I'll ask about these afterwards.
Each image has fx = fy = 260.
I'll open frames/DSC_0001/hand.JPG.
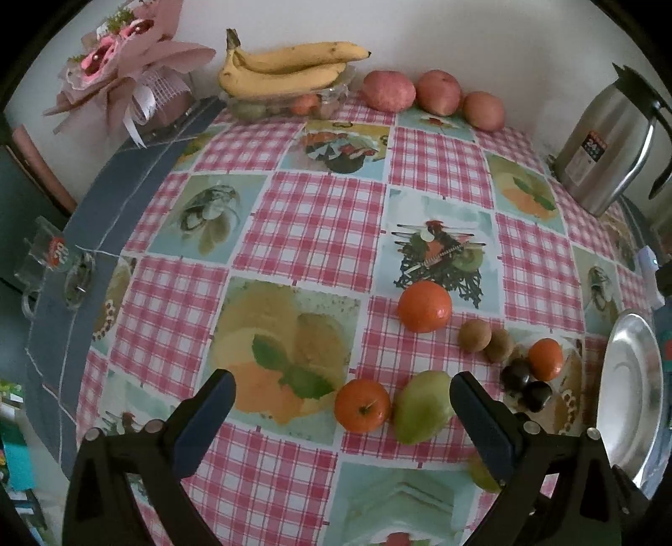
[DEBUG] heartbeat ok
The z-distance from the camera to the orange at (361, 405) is 146 mm.
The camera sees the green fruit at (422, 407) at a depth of 142 mm.
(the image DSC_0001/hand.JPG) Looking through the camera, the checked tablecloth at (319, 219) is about 230 mm away.
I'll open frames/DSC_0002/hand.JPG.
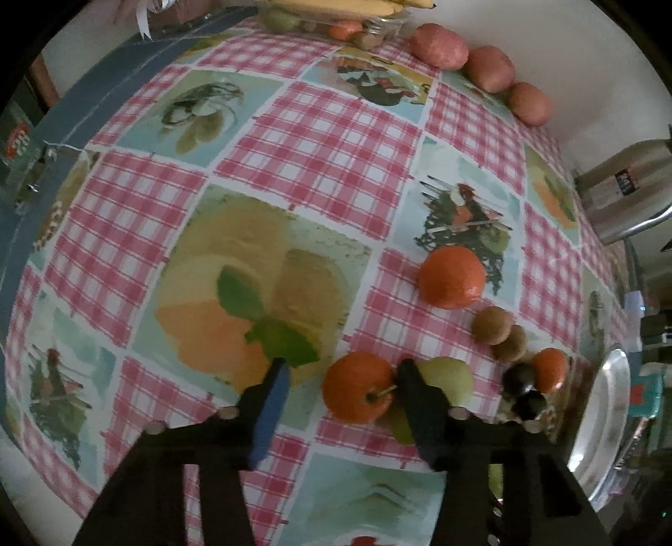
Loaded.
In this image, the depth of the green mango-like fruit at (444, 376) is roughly 115 mm.
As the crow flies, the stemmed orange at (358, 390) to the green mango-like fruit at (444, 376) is 44 mm.
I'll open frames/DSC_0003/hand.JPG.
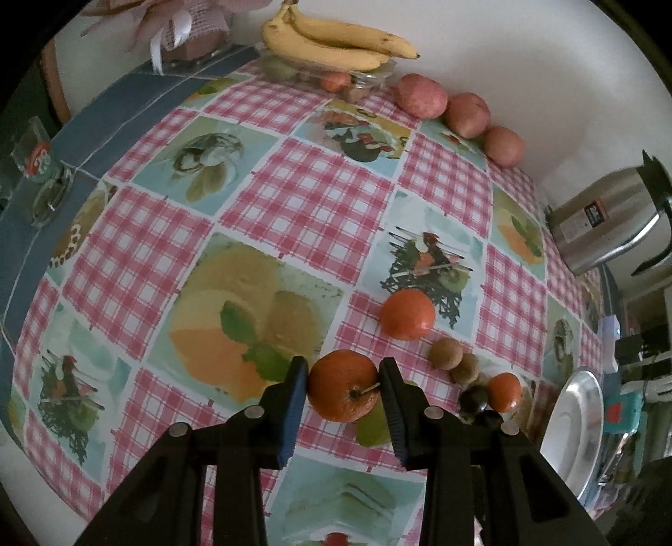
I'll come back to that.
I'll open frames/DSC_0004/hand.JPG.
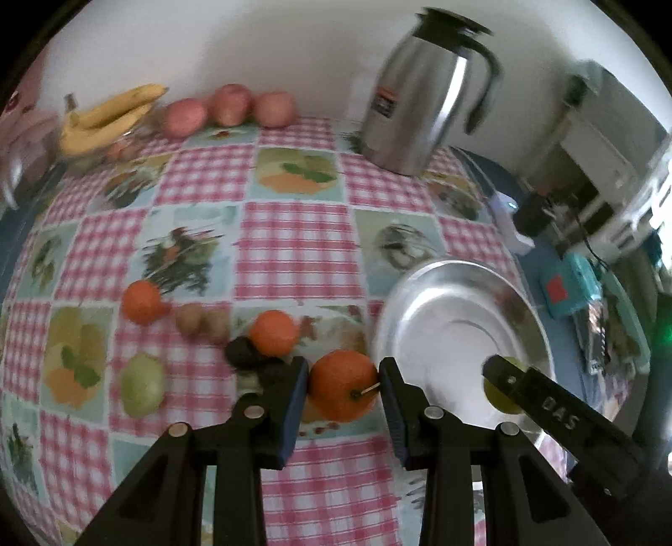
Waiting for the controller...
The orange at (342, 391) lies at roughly 101 mm from the camera.
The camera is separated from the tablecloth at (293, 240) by 255 mm.
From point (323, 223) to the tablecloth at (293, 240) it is 41 mm.
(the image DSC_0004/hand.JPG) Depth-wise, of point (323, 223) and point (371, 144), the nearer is point (323, 223).
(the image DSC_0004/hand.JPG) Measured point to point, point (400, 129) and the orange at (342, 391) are 336 mm apart.
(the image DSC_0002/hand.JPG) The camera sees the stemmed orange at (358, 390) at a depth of 108 mm.
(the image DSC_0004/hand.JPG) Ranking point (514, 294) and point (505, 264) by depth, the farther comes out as point (505, 264).
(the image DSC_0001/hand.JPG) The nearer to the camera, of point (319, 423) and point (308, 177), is point (319, 423).
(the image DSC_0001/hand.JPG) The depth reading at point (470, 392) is 87 mm.
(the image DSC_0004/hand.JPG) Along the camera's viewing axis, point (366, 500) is 159 mm out.
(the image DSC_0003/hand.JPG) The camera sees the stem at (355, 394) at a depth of 101 mm.
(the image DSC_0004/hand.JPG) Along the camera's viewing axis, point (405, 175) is 358 mm out.
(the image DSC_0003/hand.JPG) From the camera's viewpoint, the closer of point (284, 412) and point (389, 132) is point (284, 412).
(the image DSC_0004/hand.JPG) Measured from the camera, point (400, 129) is 292 mm away.
